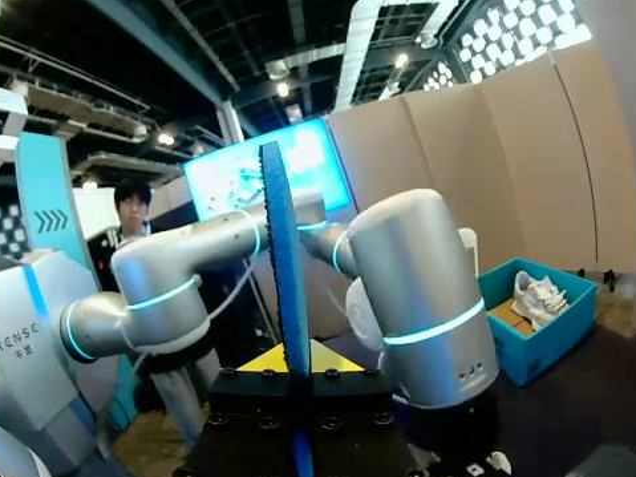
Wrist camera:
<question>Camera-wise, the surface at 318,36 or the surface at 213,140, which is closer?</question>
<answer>the surface at 318,36</answer>
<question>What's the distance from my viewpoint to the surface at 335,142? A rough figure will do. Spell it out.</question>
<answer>two hundred five centimetres</answer>
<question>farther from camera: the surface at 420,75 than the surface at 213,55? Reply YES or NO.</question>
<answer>YES</answer>
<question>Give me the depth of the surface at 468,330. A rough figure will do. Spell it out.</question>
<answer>nineteen centimetres</answer>
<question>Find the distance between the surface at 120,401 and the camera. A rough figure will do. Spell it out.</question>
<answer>one hundred seventy-two centimetres</answer>
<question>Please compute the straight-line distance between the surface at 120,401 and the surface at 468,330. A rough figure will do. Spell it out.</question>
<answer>two hundred seventy-nine centimetres</answer>
